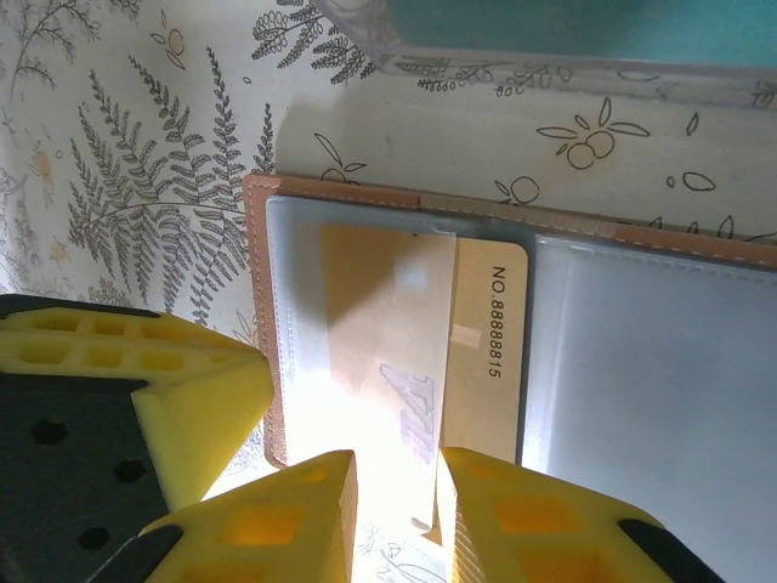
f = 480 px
(1) A vertical line starts at the photo's centre and slides sideways. To reach a side edge without ever crossing the holder at (545, 30), which way should it slide, right or left?
[A] right [B] left
Solution: B
(2) With x increasing rightward, is the step dx from the image centre to the holder at (545, 30) positive?
[A] yes [B] no
Solution: A
